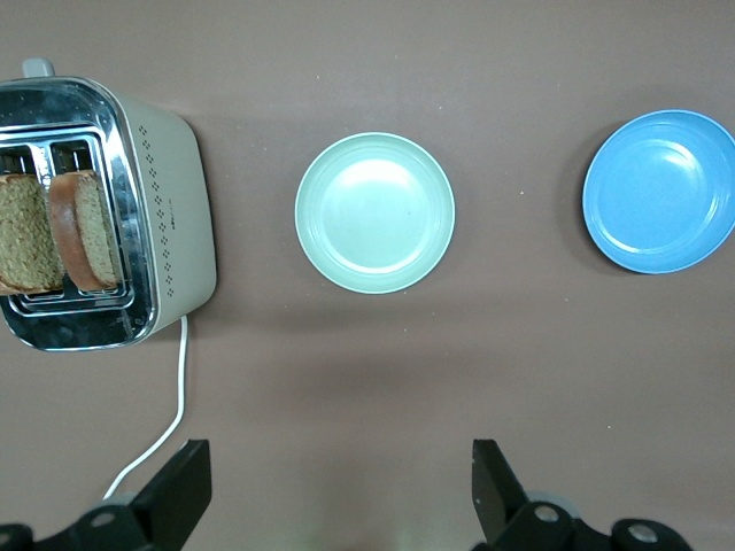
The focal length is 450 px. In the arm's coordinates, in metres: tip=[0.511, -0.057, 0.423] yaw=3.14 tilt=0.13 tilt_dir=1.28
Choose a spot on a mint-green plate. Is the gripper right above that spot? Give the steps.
Mint-green plate: at (373, 198)
Spot straight below the gripper: (374, 260)
Gap right in the picture ≈ 0.000 m
Gap up in the picture ≈ 0.080 m
Picture right, in the arm's axes = (cos(yaw), sin(yaw)) = (cos(3.14), sin(3.14)) = (-1.000, 0.002)
Picture up, in the arm's axes = (-sin(yaw), cos(yaw)) = (-0.002, -1.000)
Move = gap right · picture right + gap up · picture up = 0.000 · (-1.000, 0.002) + 0.080 · (-0.002, -1.000) = (0.000, -0.080) m
Target = tip + move = (0.511, -0.057) + (0.000, -0.080) = (0.511, -0.137) m
Distance to move = √(0.000² + (-0.080)²) = 0.080 m
Lined up (within 0.02 m)? 0.080 ≥ 0.02, so no
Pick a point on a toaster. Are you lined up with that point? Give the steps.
Toaster: at (62, 123)
Spot straight below the gripper: (374, 260)
Gap right in the picture ≈ -0.266 m
Gap up in the picture ≈ 0.155 m
Picture right, in the arm's axes = (cos(yaw), sin(yaw)) = (cos(3.14), sin(3.14)) = (-1.000, 0.002)
Picture up, in the arm's axes = (-sin(yaw), cos(yaw)) = (-0.002, -1.000)
Move = gap right · picture right + gap up · picture up = -0.266 · (-1.000, 0.002) + 0.155 · (-0.002, -1.000) = (0.266, -0.156) m
Target = tip + move = (0.511, -0.057) + (0.266, -0.156) = (0.777, -0.213) m
Distance to move = √(0.266² + (-0.156)²) = 0.308 m
Lined up (within 0.02 m)? 0.308 ≥ 0.02, so no
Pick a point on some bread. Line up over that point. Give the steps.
Bread: at (29, 258)
Spot straight below the gripper: (374, 260)
Gap right in the picture ≈ -0.309 m
Gap up in the picture ≈ 0.037 m
Picture right, in the arm's axes = (cos(yaw), sin(yaw)) = (cos(3.14), sin(3.14)) = (-1.000, 0.002)
Picture up, in the arm's axes = (-sin(yaw), cos(yaw)) = (-0.002, -1.000)
Move = gap right · picture right + gap up · picture up = -0.309 · (-1.000, 0.002) + 0.037 · (-0.002, -1.000) = (0.309, -0.038) m
Target = tip + move = (0.511, -0.057) + (0.309, -0.038) = (0.820, -0.095) m
Distance to move = √(0.309² + (-0.038)²) = 0.311 m
Lined up to begin with (within 0.02 m)? 0.311 ≥ 0.02, so no
